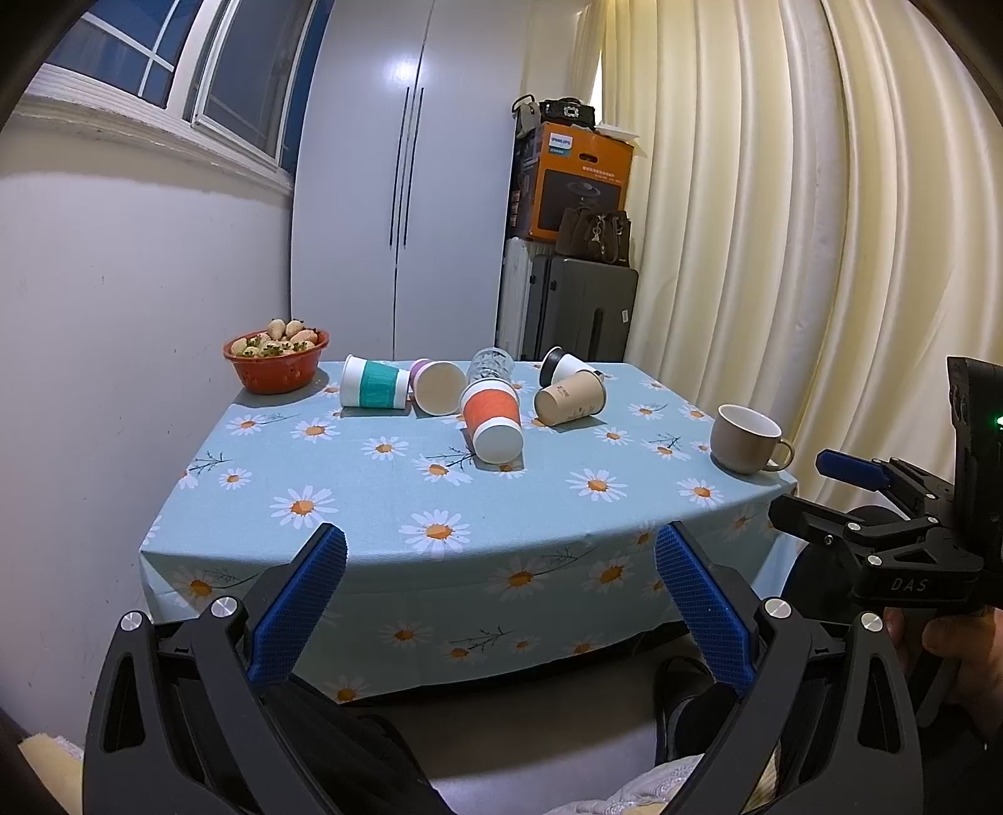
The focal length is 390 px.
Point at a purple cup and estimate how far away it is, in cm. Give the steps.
Position in the image: (436, 387)
Edges: (438, 361), (438, 415)
Apparent size = 415 - 361 = 54 px
Actual size ≈ 7.5 cm
Depth = focal length × actual size / apparent size = 390 × 7.5 / 54 = 54.2 cm
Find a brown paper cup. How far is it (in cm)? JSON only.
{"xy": [571, 397], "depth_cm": 52.2}
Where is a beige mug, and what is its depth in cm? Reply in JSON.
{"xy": [748, 437], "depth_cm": 42.4}
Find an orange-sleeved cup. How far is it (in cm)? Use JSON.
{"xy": [493, 422], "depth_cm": 41.4}
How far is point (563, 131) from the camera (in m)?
1.277
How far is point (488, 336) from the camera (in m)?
1.916
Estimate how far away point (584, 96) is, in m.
1.516
